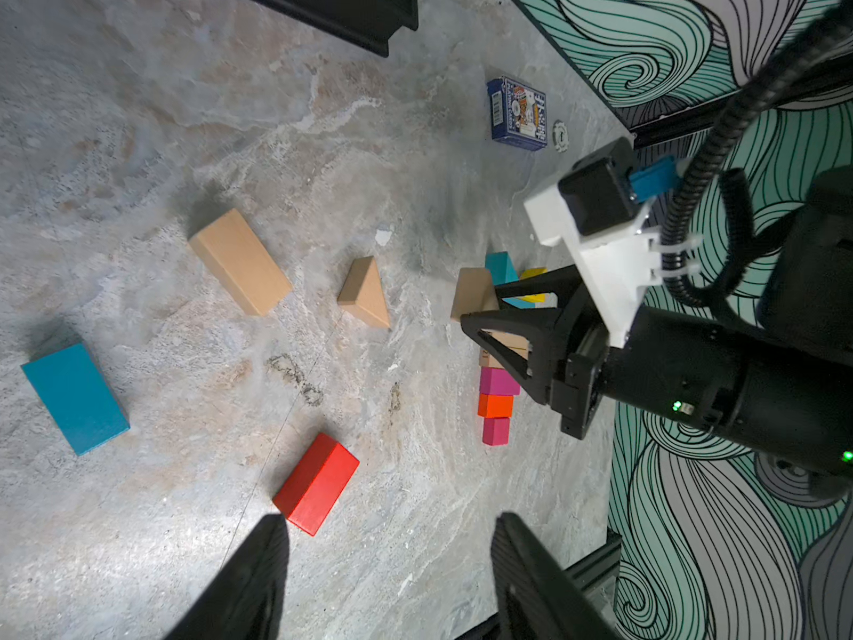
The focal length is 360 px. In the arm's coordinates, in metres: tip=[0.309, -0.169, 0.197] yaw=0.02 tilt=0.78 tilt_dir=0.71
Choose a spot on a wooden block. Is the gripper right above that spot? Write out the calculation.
Wooden block: at (228, 247)
Where the gripper would land: (219, 405)
Offset right in the image: about -0.001 m
Offset up in the image: about 0.095 m
Image right, in the arm's axes = (cos(yaw), sin(yaw)) = (cos(0.02), sin(0.02)) = (1.000, 0.020)
Image up, in the arm's axes = (-sin(yaw), cos(yaw)) = (-0.020, 1.000)
Move = offset right * image right + offset up * image up = -0.001 * (1.000, 0.020) + 0.095 * (-0.020, 1.000) = (-0.003, 0.095) m
Goal = tip + move = (0.309, -0.169) + (-0.003, 0.095) = (0.306, -0.074) m
Distance to move = sqrt((-0.003)^2 + 0.095^2) = 0.095 m
Lined up (within 0.02 m)? 0.095 >= 0.02, so no
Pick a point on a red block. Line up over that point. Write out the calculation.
Red block: at (317, 481)
Where the gripper would land: (219, 405)
Offset right in the image: about 0.059 m
Offset up in the image: about -0.055 m
Image right, in the arm's axes = (cos(yaw), sin(yaw)) = (cos(0.02), sin(0.02)) = (1.000, 0.020)
Image up, in the arm's axes = (-sin(yaw), cos(yaw)) = (-0.020, 1.000)
Move = offset right * image right + offset up * image up = 0.059 * (1.000, 0.020) + (-0.055) * (-0.020, 1.000) = (0.060, -0.054) m
Goal = tip + move = (0.309, -0.169) + (0.060, -0.054) = (0.369, -0.223) m
Distance to move = sqrt(0.060^2 + (-0.054)^2) = 0.081 m
Lined up already (within 0.02 m)? 0.081 >= 0.02, so no
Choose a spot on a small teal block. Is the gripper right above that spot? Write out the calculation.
Small teal block: at (65, 376)
Where the gripper would land: (219, 405)
Offset right in the image: about -0.077 m
Offset up in the image: about 0.028 m
Image right, in the arm's axes = (cos(yaw), sin(yaw)) = (cos(0.02), sin(0.02)) = (1.000, 0.020)
Image up, in the arm's axes = (-sin(yaw), cos(yaw)) = (-0.020, 1.000)
Move = offset right * image right + offset up * image up = -0.077 * (1.000, 0.020) + 0.028 * (-0.020, 1.000) = (-0.078, 0.026) m
Goal = tip + move = (0.309, -0.169) + (-0.078, 0.026) = (0.231, -0.143) m
Distance to move = sqrt((-0.078)^2 + 0.026^2) = 0.082 m
Lined up (within 0.02 m)? 0.082 >= 0.02, so no
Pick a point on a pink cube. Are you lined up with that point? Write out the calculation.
Pink cube: at (495, 425)
Where the gripper would land: (219, 405)
Offset right in the image: about 0.288 m
Offset up in the image: about -0.058 m
Image right, in the arm's axes = (cos(yaw), sin(yaw)) = (cos(0.02), sin(0.02)) = (1.000, 0.020)
Image up, in the arm's axes = (-sin(yaw), cos(yaw)) = (-0.020, 1.000)
Move = offset right * image right + offset up * image up = 0.288 * (1.000, 0.020) + (-0.058) * (-0.020, 1.000) = (0.289, -0.052) m
Goal = tip + move = (0.309, -0.169) + (0.289, -0.052) = (0.598, -0.221) m
Distance to move = sqrt(0.289^2 + (-0.052)^2) = 0.294 m
Lined up (within 0.02 m)? 0.294 >= 0.02, so no
